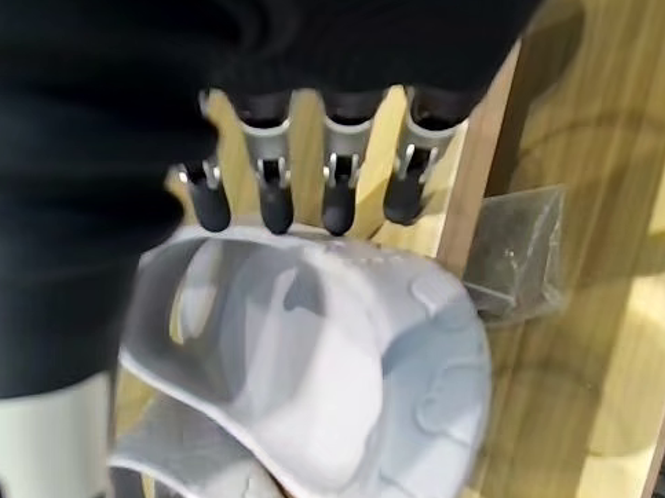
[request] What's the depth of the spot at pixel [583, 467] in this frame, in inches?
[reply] 11.0 in
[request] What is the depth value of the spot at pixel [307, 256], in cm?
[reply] 16.9 cm
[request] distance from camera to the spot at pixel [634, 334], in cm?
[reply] 26.9 cm
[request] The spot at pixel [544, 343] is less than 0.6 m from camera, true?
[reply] yes
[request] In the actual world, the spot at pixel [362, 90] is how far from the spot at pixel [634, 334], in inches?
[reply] 10.8 in
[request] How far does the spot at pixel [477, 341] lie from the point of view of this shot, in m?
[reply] 0.139 m
